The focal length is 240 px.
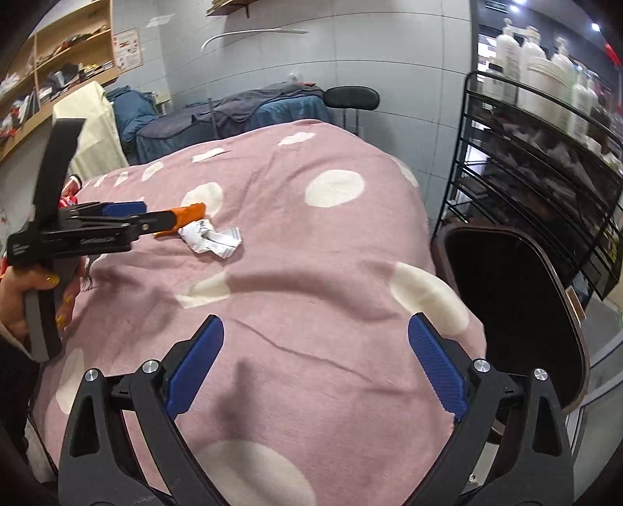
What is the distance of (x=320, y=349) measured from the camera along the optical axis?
5.04 inches

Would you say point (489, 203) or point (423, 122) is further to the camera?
point (423, 122)

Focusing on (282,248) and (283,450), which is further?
(282,248)

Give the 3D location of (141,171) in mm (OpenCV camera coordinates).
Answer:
(-485, -223, 511)

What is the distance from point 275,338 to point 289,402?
0.135ft

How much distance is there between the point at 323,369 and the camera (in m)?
0.119

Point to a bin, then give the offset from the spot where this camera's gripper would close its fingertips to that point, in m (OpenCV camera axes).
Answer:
(506, 292), offset (0.341, 0.037, 0.195)

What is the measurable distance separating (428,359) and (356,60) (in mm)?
1393

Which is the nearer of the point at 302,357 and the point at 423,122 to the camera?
the point at 302,357

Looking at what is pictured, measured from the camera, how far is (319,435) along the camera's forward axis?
9.2cm

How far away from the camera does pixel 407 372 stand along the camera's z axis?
0.116 m

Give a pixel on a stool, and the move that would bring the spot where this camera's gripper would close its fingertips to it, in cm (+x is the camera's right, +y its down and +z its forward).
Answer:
[352, 97], offset (18.8, -82.0, 90.3)

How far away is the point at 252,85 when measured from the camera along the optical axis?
1438 millimetres

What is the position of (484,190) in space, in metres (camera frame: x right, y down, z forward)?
(0.492, -0.179, 0.559)

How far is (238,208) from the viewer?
1.001 ft

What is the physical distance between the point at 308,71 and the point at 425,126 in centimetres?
76.6

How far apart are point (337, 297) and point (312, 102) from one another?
3.805 feet

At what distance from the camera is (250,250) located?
0.866 feet

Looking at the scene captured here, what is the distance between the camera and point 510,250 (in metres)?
0.302
